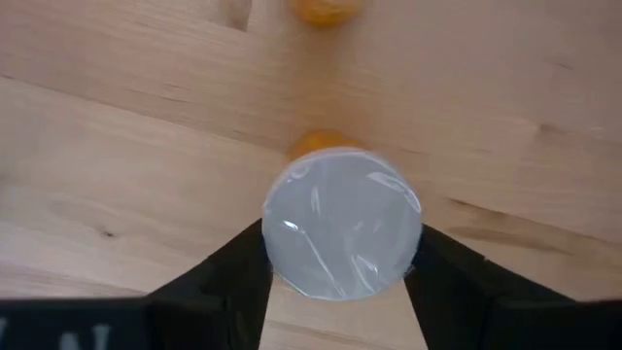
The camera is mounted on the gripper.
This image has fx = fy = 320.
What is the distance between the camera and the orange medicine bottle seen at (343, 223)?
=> 8.6 centimeters
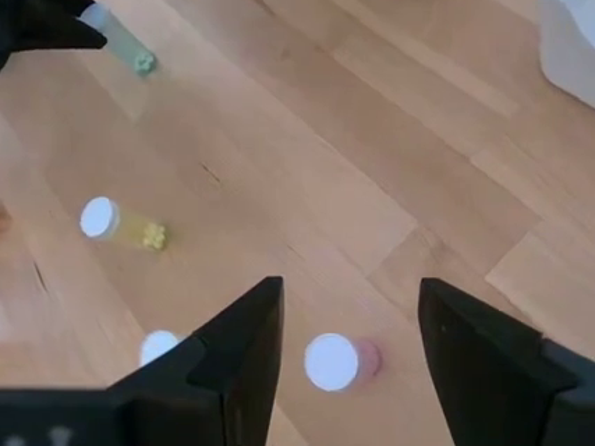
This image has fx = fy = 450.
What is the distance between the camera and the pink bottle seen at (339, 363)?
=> 20.8 centimeters
